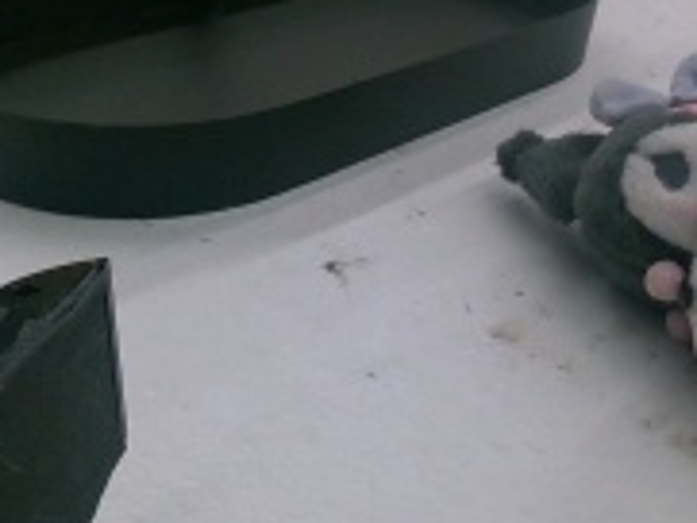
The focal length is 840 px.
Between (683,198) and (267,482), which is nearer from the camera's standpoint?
(267,482)

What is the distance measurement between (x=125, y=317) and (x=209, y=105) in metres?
0.12

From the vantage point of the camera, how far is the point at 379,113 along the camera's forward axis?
0.920ft

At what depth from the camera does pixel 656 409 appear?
0.20 meters

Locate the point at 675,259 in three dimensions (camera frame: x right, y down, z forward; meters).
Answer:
(0.079, 0.000, 0.200)

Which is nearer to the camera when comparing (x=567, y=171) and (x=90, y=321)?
(x=90, y=321)

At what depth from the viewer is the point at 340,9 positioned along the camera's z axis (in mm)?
406

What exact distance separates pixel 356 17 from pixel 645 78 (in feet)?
0.44

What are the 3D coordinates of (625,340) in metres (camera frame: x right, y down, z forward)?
(0.073, 0.021, 0.217)

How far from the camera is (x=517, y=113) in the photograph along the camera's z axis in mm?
327

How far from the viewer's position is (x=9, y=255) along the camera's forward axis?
231 mm

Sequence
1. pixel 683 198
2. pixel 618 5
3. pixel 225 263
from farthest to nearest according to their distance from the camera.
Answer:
pixel 618 5
pixel 225 263
pixel 683 198

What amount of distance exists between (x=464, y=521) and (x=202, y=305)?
9.0 cm

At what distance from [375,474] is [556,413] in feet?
0.16

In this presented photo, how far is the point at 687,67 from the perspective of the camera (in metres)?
0.24

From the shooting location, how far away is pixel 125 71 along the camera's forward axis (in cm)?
33.1

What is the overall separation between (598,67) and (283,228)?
196 mm

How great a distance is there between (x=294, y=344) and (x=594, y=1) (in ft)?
0.73

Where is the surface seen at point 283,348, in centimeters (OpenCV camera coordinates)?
(-1.6, 2.1, 20.6)

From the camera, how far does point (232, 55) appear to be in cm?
35.1

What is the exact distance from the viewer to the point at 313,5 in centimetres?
40.6

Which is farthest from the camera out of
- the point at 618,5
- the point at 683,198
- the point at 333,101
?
the point at 618,5

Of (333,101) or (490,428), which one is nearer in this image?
(490,428)
